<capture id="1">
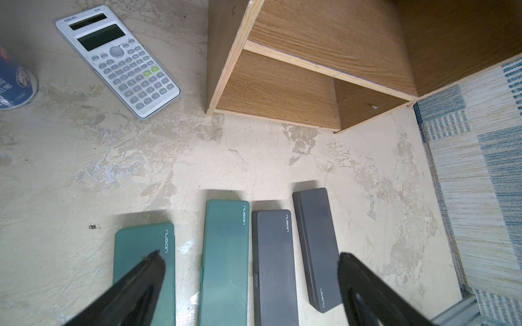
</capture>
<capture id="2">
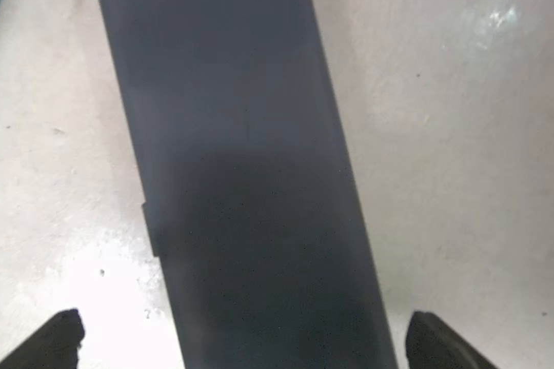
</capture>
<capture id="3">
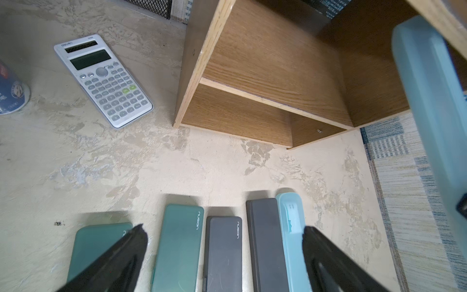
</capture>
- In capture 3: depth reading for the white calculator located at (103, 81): 11.5 in
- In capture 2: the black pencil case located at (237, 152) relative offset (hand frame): Left 0.1 in, up 1.3 in, forward 1.6 in
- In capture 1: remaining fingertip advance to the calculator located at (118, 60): 9.6 in
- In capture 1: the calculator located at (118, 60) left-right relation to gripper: Left
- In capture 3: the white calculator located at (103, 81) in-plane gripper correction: Left 8.6 in, up 1.8 in
